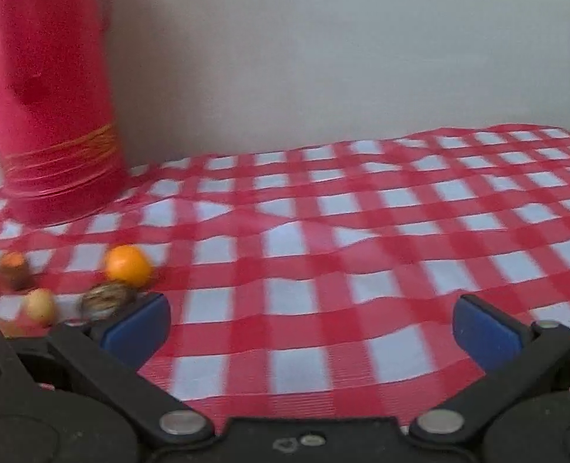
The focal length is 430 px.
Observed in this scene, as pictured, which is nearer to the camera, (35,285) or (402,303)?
(402,303)

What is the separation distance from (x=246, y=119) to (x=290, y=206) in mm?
178

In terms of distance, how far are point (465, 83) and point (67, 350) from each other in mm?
556

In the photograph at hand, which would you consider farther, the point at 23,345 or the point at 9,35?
the point at 9,35

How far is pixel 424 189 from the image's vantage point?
0.397m

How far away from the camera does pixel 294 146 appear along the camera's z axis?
0.538 m

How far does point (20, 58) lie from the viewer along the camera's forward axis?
30.3cm

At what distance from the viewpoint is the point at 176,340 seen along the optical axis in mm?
260

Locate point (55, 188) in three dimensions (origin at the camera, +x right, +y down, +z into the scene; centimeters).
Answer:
(-22.5, -3.8, 38.4)

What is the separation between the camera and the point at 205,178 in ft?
1.490

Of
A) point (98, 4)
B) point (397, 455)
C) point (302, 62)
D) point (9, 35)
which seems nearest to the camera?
point (397, 455)

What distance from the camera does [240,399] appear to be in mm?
218

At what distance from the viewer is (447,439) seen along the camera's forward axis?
0.176ft

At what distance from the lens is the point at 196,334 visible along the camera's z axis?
26.3 cm

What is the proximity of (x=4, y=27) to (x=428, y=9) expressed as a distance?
466 millimetres

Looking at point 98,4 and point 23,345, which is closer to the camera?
point 23,345

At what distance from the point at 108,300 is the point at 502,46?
53.8 centimetres

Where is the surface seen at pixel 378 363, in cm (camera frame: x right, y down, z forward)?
(5.1, 7.3, 23.0)

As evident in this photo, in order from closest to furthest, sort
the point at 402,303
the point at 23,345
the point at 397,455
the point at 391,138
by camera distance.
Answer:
the point at 397,455 → the point at 23,345 → the point at 402,303 → the point at 391,138

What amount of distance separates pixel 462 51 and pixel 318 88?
0.195m

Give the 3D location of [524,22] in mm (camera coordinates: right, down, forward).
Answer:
(318, -274, 470)

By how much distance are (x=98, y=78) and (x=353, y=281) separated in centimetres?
31.3

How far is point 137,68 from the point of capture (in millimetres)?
478
